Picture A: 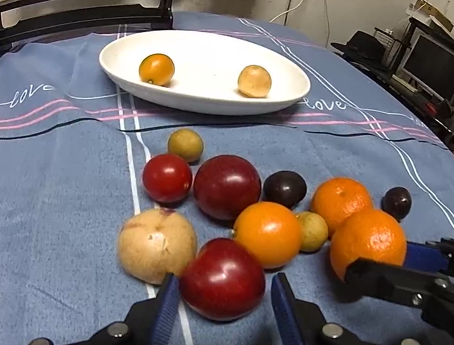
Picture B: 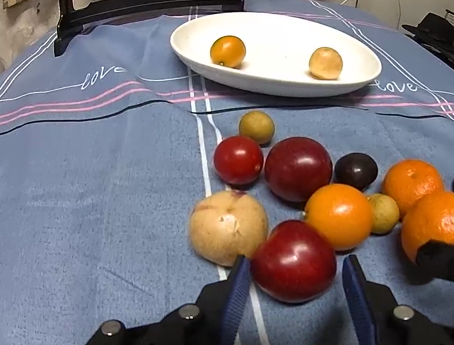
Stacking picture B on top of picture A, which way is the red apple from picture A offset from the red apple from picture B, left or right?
left

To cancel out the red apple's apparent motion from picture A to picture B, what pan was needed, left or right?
right

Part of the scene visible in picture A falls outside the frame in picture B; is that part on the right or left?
right

